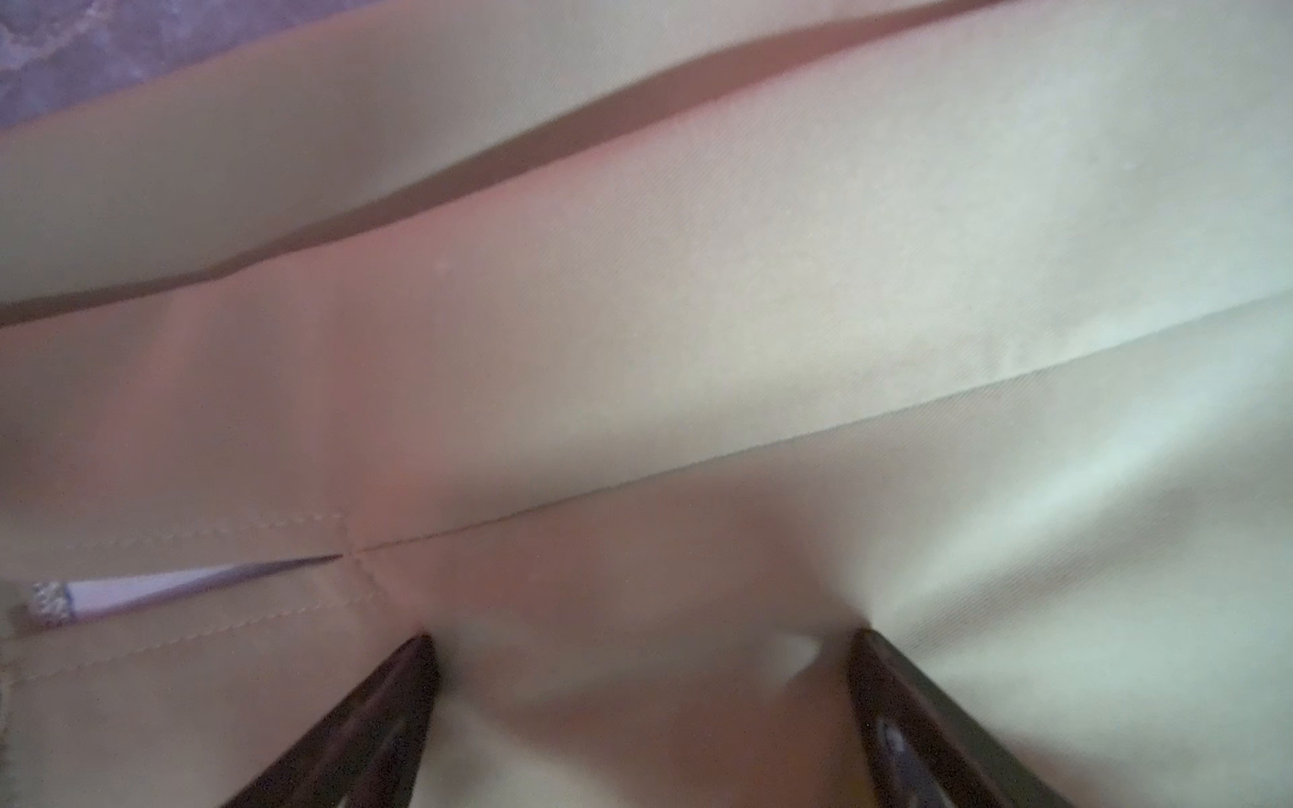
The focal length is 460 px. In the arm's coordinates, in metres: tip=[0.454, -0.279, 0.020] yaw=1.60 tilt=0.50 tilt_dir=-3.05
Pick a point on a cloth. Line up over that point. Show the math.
Cloth: at (716, 357)
Spot straight below the gripper: (638, 657)
Offset right in the image ≈ 0.016 m
Offset up in the image ≈ 0.059 m
Image right, in the arm's axes = (cos(yaw), sin(yaw)) = (cos(1.60), sin(1.60)) = (-0.029, 1.000)
Image up, in the arm's axes = (-sin(yaw), cos(yaw)) = (-1.000, -0.029)
Move = offset right × image right + offset up × image up = 0.016 × (-0.029, 1.000) + 0.059 × (-1.000, -0.029) = (-0.059, 0.014) m
New position = tip + move = (0.454, -0.279) + (-0.059, 0.014) = (0.395, -0.265) m
Distance to move = √((-0.059)² + 0.014²) = 0.061 m
Lined up before the move (within 0.02 m)? 0.061 ≥ 0.02, so no
